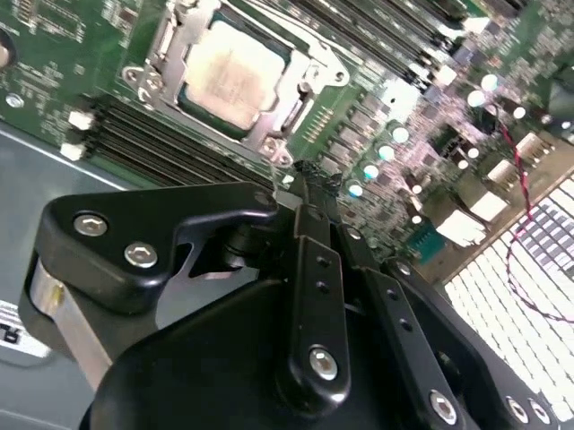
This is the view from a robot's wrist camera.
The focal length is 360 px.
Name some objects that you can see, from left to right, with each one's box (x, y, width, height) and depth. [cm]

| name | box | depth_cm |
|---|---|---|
| green motherboard | [0, 0, 574, 263] | 19.1 |
| black memory slot | [88, 97, 185, 92] | 20.2 |
| metal CPU socket bracket | [122, 0, 228, 167] | 18.3 |
| black memory slot | [291, 0, 118, 76] | 17.1 |
| black memory slot | [330, 0, 91, 61] | 16.9 |
| black memory slot | [374, 0, 62, 43] | 16.7 |

